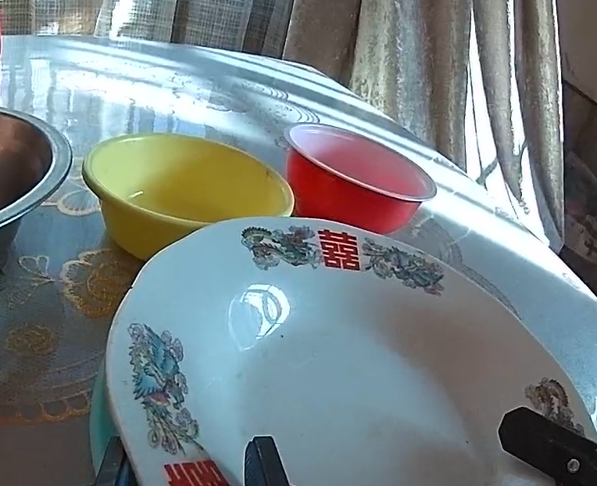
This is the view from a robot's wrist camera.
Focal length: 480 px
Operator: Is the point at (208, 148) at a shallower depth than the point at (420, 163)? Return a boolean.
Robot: true
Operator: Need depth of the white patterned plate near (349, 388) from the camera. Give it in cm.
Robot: 19.0cm
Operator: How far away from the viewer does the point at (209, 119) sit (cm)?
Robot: 47.2cm
